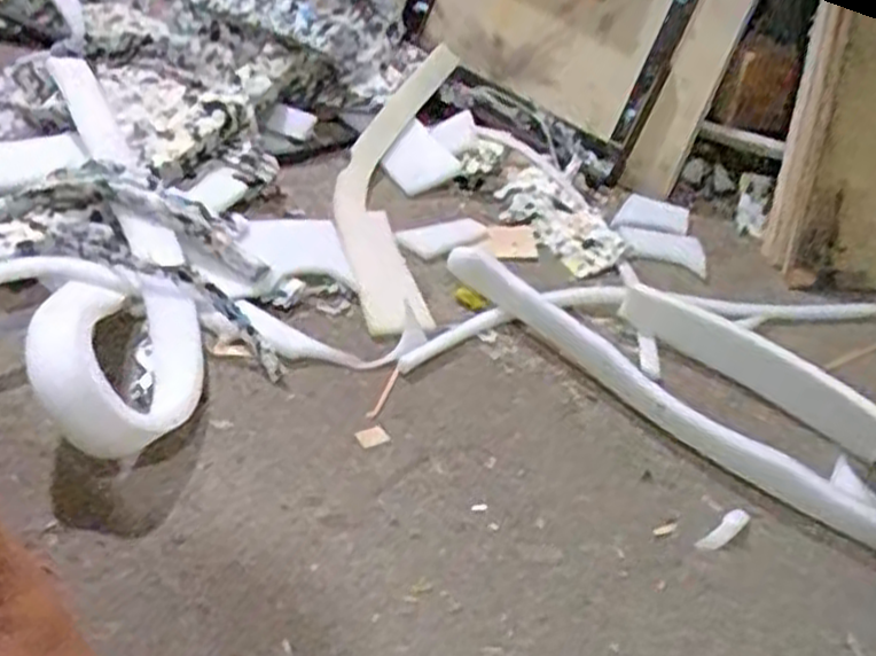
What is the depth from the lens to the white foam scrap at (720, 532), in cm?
59.9
